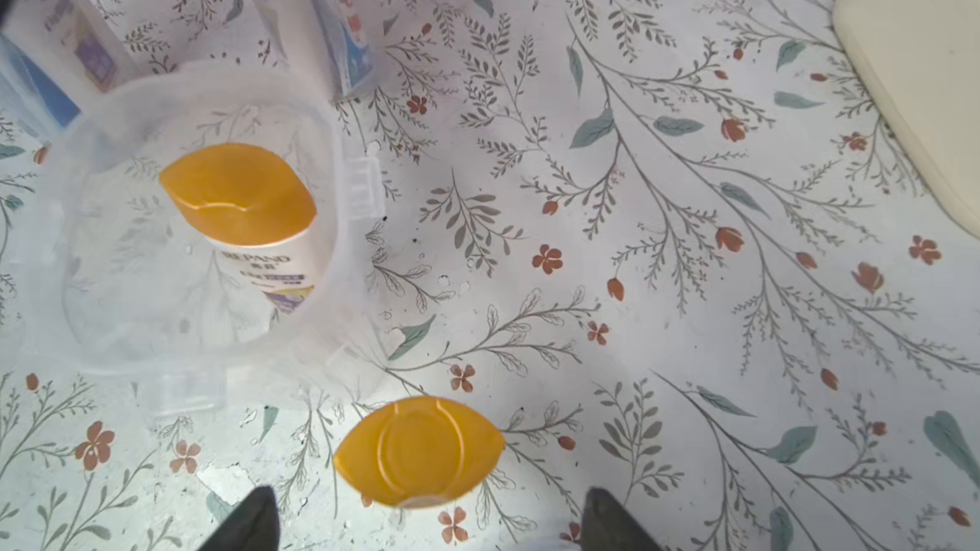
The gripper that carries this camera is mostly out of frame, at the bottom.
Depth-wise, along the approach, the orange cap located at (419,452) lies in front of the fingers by 0.4 in.
